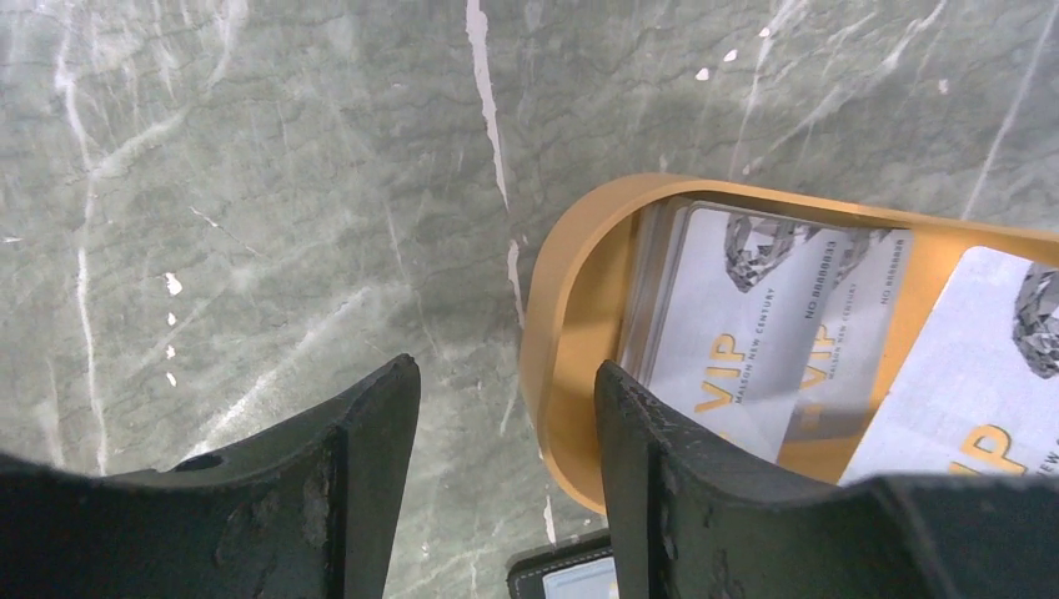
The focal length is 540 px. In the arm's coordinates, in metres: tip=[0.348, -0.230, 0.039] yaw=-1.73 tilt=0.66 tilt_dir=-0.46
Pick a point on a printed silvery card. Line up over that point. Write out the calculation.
Printed silvery card: pixel (964, 421)
Spot straight below the gripper: (487, 328)
Offset right in the image ≈ 0.094 m
Offset up in the image ≈ 0.001 m
Image right, in the arm's axes = (cos(yaw), sin(yaw)) = (cos(-1.73), sin(-1.73)) = (-0.159, -0.987)
Image up, in the arm's axes = (-sin(yaw), cos(yaw)) = (0.987, -0.159)
Move = offset right * image right + offset up * image up = 0.094 * (-0.159, -0.987) + 0.001 * (0.987, -0.159) = (-0.014, -0.093) m
Goal = tip + move = (0.348, -0.230) + (-0.014, -0.093) = (0.334, -0.323) m
Length of the move = sqrt((-0.014)^2 + (-0.093)^2) = 0.094 m
Lined up already (within 0.02 m)? 0.094 >= 0.02, so no
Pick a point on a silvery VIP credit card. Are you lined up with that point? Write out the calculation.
Silvery VIP credit card: pixel (756, 273)
Spot straight below the gripper: (487, 328)
Offset right in the image ≈ 0.075 m
Offset up in the image ≈ 0.024 m
Image right, in the arm's axes = (cos(yaw), sin(yaw)) = (cos(-1.73), sin(-1.73)) = (-0.159, -0.987)
Image up, in the arm's axes = (-sin(yaw), cos(yaw)) = (0.987, -0.159)
Move = offset right * image right + offset up * image up = 0.075 * (-0.159, -0.987) + 0.024 * (0.987, -0.159) = (0.012, -0.078) m
Goal = tip + move = (0.348, -0.230) + (0.012, -0.078) = (0.360, -0.308) m
Length of the move = sqrt(0.012^2 + (-0.078)^2) = 0.079 m
Lined up (within 0.02 m)? 0.079 >= 0.02, so no
